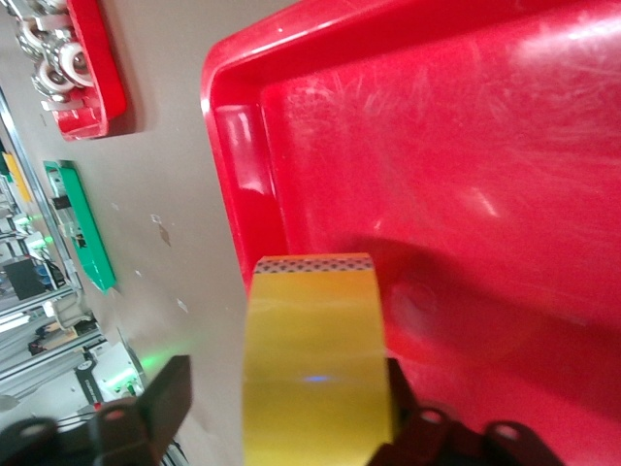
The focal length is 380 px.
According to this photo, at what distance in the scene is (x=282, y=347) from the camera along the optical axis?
0.139 metres

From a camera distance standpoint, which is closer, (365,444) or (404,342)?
(365,444)

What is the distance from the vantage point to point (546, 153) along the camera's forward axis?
126 mm

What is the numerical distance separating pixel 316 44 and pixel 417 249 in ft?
0.337

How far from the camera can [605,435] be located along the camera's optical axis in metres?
0.143

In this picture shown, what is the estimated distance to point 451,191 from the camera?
157mm

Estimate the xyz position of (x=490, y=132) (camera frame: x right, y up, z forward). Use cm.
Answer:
(6.5, 3.8, 13.7)

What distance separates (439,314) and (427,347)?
25 mm

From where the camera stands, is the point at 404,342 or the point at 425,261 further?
the point at 404,342

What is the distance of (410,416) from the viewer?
111mm

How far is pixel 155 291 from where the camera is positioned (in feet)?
2.070

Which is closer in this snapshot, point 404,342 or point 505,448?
point 505,448

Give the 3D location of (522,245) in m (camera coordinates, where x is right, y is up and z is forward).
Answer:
(0.080, -0.004, 0.142)

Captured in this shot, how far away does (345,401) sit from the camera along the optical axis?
5.05 inches

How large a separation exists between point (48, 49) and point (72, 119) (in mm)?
218

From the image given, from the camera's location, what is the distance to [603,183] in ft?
0.384

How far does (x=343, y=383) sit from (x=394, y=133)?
0.108 m

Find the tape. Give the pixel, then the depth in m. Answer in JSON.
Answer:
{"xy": [315, 360], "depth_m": 0.135}
